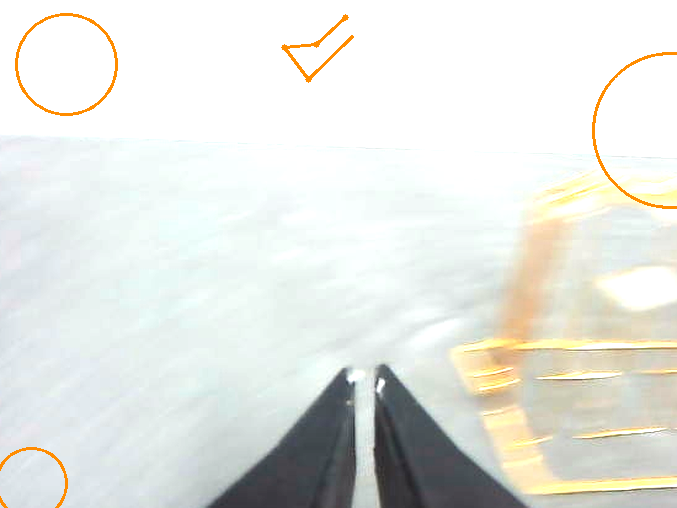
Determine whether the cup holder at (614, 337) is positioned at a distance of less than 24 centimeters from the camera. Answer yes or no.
no
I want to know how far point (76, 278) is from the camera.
about 46.6 centimeters
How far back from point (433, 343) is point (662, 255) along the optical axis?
about 15.3 centimeters
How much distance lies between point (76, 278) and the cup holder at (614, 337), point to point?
about 44.8 centimeters
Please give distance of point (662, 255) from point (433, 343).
about 32.2 centimeters
